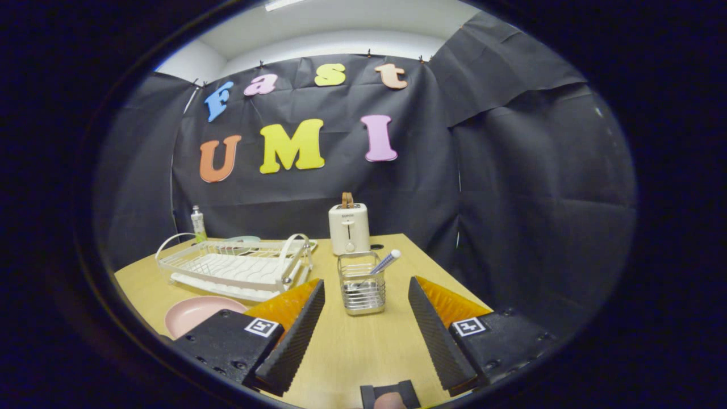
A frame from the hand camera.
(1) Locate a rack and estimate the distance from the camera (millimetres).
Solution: column 233, row 267, 392 mm
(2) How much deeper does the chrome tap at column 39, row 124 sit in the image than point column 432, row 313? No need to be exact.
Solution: There isn't a chrome tap in this view.
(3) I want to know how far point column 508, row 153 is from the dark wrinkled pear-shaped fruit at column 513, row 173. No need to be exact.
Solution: The camera can't see the dark wrinkled pear-shaped fruit from here.
